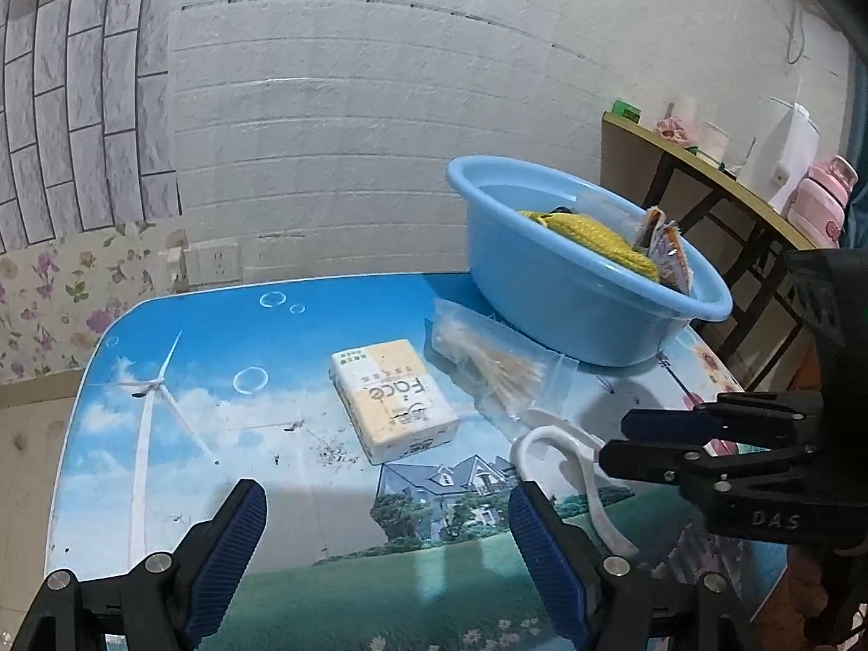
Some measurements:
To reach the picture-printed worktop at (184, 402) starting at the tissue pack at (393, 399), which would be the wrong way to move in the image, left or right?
right

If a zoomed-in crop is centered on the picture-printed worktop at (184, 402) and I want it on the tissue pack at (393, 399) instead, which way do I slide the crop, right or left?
right

